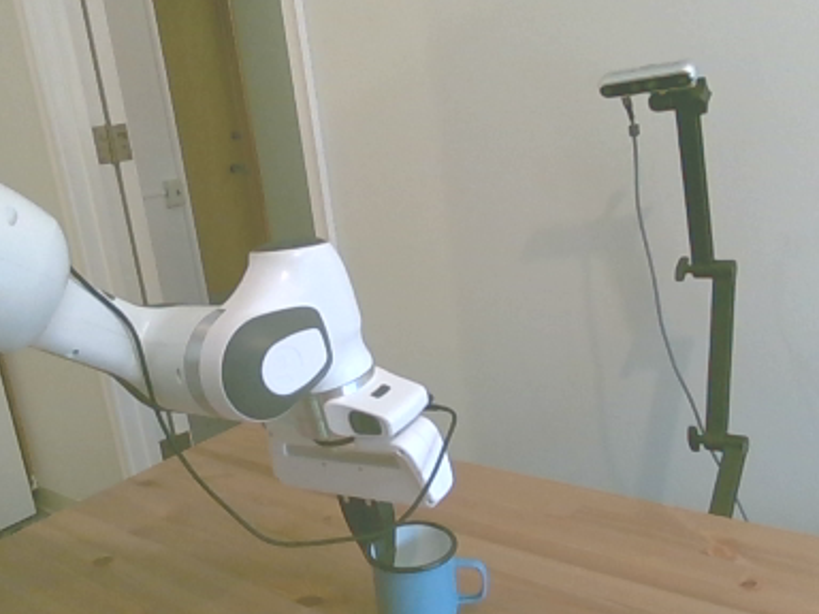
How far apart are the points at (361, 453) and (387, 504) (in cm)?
7.1
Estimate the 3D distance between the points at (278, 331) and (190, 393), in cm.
9.2
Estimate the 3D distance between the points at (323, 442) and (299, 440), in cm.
4.8
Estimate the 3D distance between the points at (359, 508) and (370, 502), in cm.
1.9
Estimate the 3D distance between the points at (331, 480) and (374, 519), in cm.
5.5
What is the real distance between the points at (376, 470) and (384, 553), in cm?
10.7
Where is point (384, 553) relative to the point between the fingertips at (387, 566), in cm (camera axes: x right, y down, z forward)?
-0.2, -1.9, -2.2
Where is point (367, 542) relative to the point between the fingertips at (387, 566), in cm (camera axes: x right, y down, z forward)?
-1.9, -2.8, -1.7
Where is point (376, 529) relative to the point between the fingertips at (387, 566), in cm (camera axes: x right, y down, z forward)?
-1.1, -4.4, -3.2
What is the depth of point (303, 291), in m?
0.701
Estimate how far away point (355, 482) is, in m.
0.790
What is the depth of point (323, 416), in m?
0.743
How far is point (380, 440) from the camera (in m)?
0.733
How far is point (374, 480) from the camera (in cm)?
77.3
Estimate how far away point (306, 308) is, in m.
0.693
